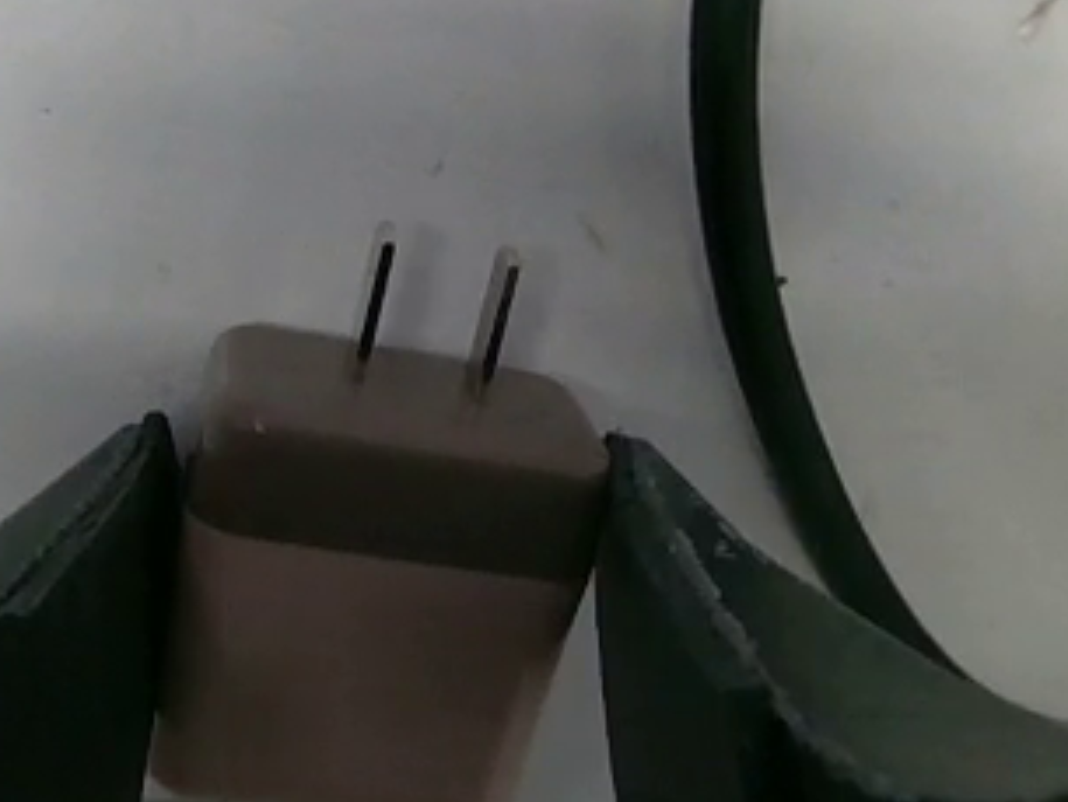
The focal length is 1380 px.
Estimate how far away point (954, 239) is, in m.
0.16
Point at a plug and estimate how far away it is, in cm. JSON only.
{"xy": [372, 628], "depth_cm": 13.7}
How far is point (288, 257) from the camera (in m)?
0.15
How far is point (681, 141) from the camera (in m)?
0.15
